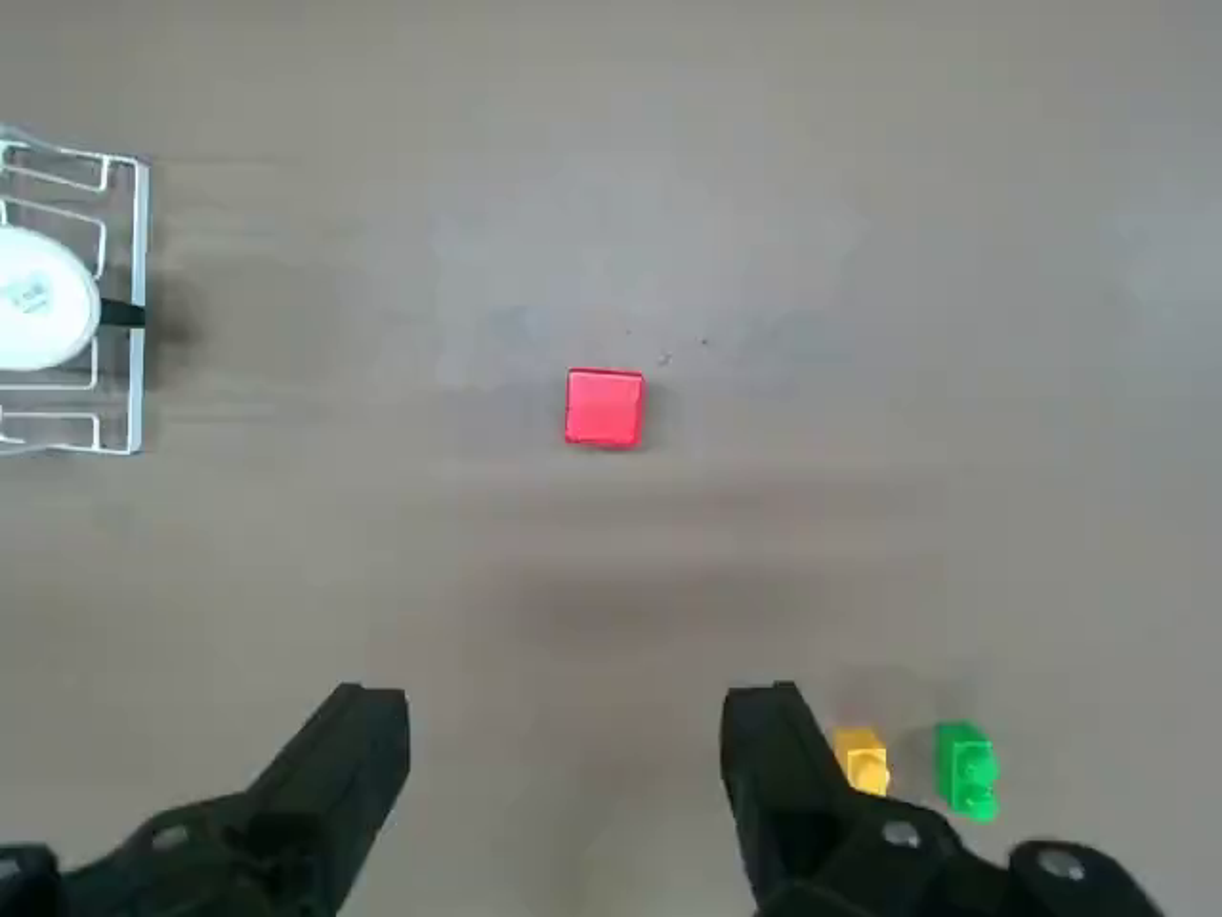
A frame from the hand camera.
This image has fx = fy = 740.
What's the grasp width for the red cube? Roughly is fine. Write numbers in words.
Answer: Five centimetres.
